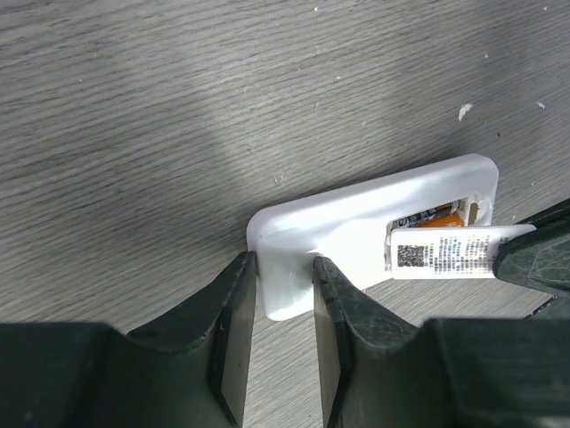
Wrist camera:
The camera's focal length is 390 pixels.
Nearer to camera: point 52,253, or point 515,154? Point 52,253 is closer.
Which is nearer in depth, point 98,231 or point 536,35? Point 98,231, I think.
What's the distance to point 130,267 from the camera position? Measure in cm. 13.7 centimetres.
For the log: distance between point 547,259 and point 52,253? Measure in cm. About 17.6 centimetres, straight-line.
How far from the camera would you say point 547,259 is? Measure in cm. 14.5 centimetres, roughly.
